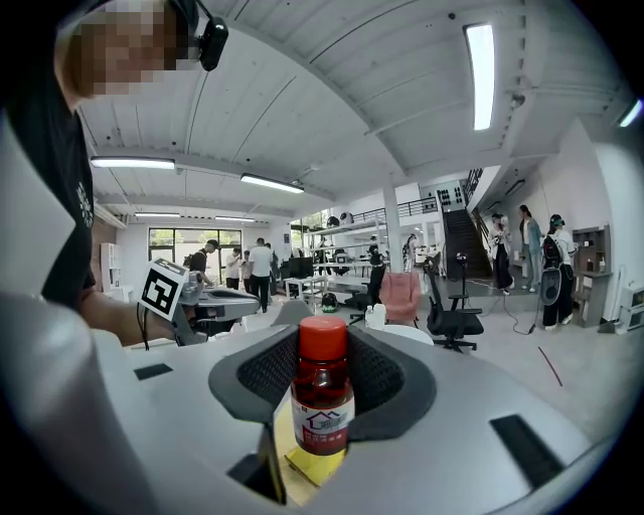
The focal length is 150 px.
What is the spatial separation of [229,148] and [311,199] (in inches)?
106.68

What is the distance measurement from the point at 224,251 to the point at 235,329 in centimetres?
371.2

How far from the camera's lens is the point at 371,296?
87.64 inches

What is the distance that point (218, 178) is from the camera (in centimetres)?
254.2

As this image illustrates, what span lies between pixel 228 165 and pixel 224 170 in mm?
123

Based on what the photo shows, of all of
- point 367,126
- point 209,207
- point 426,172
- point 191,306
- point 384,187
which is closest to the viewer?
point 191,306

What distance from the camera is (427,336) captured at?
82.5 centimetres

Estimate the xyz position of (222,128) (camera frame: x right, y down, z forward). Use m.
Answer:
(-1.257, -1.579, 1.394)

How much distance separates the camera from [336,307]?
3221mm

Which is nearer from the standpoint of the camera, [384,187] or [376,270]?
[376,270]

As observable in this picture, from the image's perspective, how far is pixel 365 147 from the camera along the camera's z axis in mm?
2089

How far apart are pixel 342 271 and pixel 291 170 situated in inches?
135.00

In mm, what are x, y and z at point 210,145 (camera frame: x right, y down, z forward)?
(-1606, -1554, 1626)

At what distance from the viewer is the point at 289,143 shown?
6.341 ft

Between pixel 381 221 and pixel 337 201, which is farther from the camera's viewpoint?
pixel 337 201

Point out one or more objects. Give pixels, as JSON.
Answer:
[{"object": "small bottle", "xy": [323, 393]}]

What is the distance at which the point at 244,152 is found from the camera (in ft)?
6.452

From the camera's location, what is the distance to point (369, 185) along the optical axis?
10.900 feet
